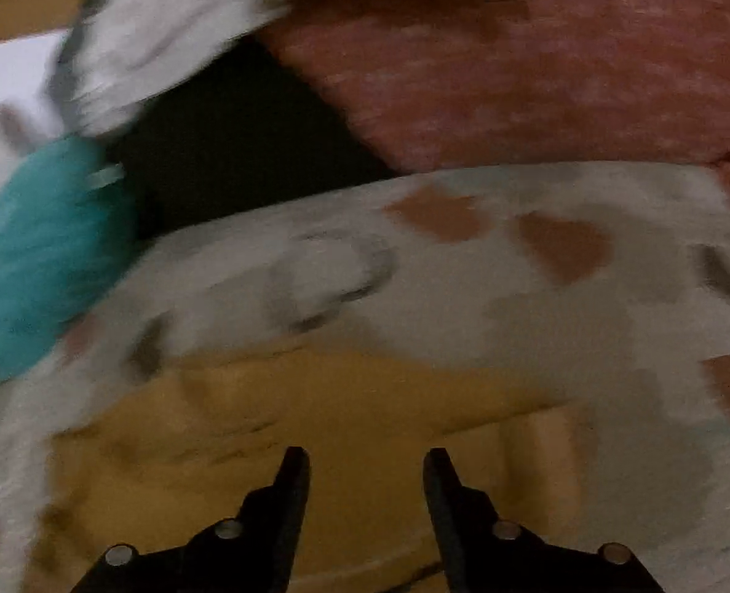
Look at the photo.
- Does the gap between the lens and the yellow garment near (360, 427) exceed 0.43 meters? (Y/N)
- N
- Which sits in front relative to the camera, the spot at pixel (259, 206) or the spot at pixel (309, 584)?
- the spot at pixel (309, 584)
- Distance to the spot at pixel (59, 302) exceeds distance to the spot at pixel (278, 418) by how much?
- around 0.144 meters
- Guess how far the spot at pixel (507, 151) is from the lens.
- around 0.389 meters
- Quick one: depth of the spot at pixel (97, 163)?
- around 0.388 meters
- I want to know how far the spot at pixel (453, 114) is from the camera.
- around 0.371 meters
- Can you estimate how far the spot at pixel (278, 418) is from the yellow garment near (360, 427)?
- around 0.057 meters
